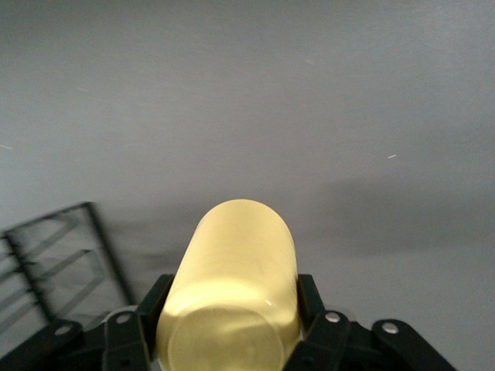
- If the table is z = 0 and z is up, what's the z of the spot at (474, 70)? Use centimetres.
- 0.0 cm
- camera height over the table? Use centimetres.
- 31.4 cm
